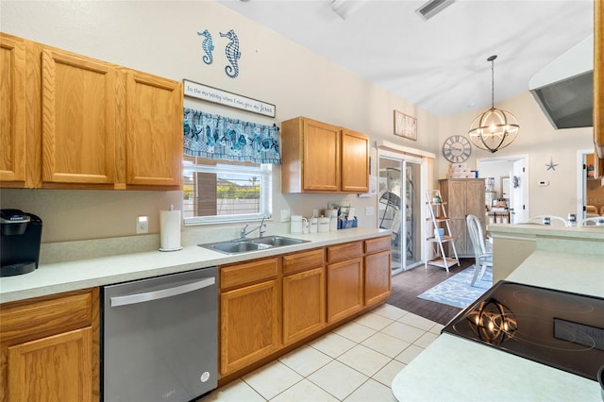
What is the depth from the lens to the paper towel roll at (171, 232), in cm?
213.3
